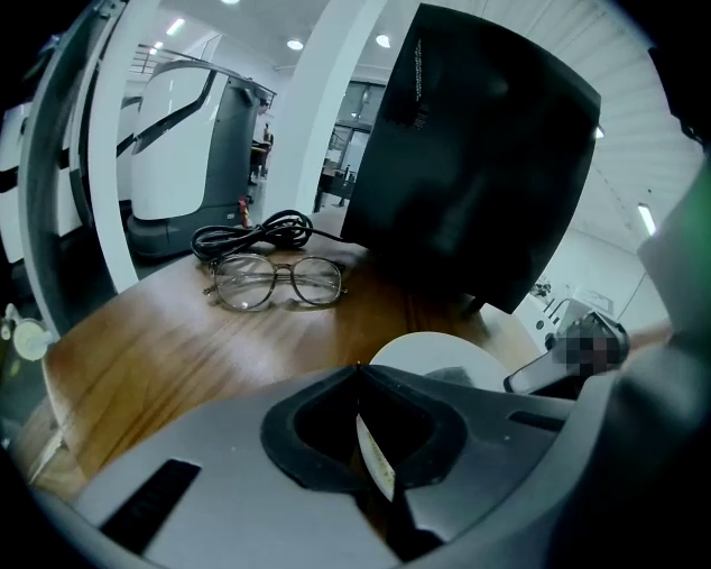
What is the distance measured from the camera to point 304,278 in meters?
0.253

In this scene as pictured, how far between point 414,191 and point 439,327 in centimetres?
22.7

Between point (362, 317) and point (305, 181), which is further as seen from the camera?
point (305, 181)

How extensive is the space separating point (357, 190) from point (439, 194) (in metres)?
0.144

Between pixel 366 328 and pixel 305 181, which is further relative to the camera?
pixel 305 181

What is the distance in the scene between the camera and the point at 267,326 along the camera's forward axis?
0.560 ft

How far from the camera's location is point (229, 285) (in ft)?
0.645

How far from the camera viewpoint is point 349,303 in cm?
23.7

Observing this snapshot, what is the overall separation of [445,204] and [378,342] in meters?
0.242

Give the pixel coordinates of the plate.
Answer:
(440, 355)

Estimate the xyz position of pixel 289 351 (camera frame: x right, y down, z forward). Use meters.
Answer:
(-0.065, 0.067, 0.156)

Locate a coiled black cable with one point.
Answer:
(254, 235)

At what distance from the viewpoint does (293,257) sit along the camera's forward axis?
295mm

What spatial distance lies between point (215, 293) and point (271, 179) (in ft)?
4.531

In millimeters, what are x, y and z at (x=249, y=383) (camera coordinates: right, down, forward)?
(-91, 85, 120)

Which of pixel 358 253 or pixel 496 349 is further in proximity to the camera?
pixel 358 253

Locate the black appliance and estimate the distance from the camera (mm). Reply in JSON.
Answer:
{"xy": [479, 165], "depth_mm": 197}

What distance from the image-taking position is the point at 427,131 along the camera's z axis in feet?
0.664

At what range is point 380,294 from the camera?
0.903ft

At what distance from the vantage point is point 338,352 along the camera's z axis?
170 millimetres
